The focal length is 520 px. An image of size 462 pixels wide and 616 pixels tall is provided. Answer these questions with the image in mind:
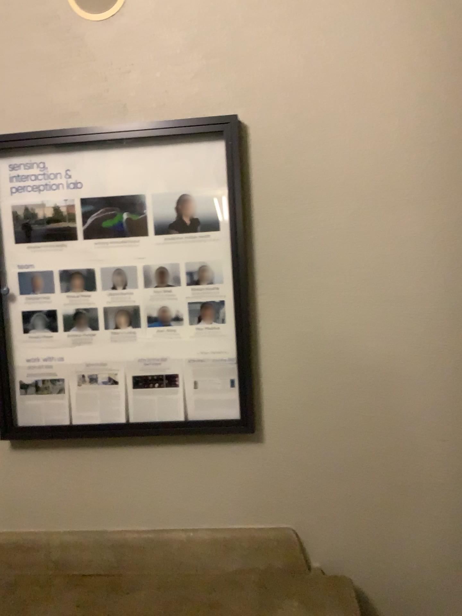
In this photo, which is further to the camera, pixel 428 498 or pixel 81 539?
pixel 81 539

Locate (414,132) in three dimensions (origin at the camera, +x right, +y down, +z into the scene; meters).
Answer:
(0.63, -0.58, 1.76)

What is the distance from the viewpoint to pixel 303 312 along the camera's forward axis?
6.07ft

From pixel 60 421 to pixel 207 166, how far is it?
109cm

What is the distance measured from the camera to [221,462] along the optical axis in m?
1.92

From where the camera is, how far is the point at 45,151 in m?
1.90

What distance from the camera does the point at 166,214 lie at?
1870 mm

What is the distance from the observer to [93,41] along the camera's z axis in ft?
6.09

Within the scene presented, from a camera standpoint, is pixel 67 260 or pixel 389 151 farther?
pixel 67 260

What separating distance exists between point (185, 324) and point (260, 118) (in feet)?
2.56

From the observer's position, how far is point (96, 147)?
188 centimetres

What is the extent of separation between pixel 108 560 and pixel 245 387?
33.0 inches

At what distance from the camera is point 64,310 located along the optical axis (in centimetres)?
194

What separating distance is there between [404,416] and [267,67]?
1313 mm

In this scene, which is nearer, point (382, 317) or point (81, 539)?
point (382, 317)

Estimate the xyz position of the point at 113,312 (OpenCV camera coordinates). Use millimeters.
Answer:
(-432, 43, 1915)

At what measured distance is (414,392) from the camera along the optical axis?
1823mm

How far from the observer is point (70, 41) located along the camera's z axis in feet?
6.12

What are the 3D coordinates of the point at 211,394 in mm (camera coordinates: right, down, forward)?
(-67, 343, 1902)

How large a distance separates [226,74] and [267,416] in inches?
48.2

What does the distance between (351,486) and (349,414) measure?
10.4 inches
